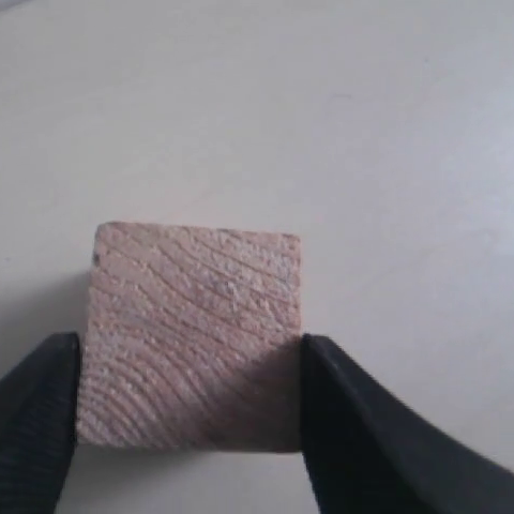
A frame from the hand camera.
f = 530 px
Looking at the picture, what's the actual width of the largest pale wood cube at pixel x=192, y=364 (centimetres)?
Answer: approximately 4.6 centimetres
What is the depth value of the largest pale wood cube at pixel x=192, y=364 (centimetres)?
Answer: approximately 11.6 centimetres
